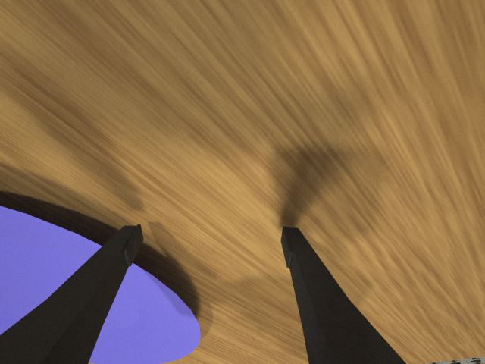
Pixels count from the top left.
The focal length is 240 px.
Prompt: Estimate the left/right move needed to align the gripper with the plate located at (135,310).
A: left: 76 millimeters
B: right: 76 millimeters
Response: A: left: 76 millimeters

Prompt: What's the remaining forward stroke to the plate?
A: 31 millimeters
B: 18 millimeters
Response: A: 31 millimeters

Prompt: End effector frame, image vertical: up or down toward the plate?
A: down
B: up
Response: A: down

